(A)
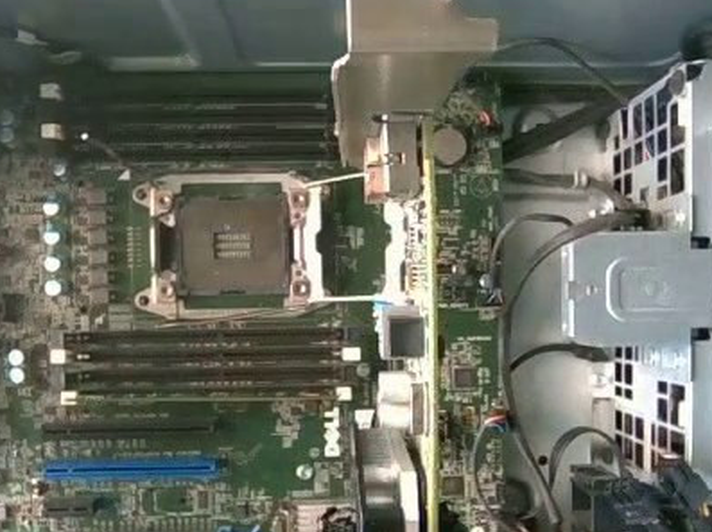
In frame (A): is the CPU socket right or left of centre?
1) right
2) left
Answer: 2
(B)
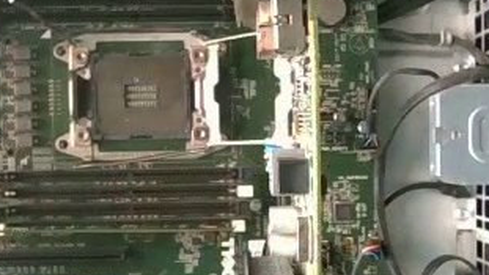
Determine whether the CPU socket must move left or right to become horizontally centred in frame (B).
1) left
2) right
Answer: 2
